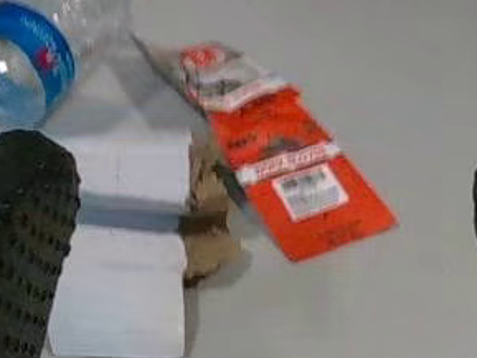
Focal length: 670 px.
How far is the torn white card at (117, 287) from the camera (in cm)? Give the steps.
Physical size ≈ 4.4 cm
Endpoints: (116, 357), (119, 230)
Apparent size = sqrt((119 - 116)^2 + (357 - 230)^2) = 127 px
Distance = focal length * physical size / apparent size = 670 * 4.4 / 127 = 23.2 cm
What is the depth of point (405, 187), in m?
0.302
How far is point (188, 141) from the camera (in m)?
0.265
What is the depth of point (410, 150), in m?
0.325
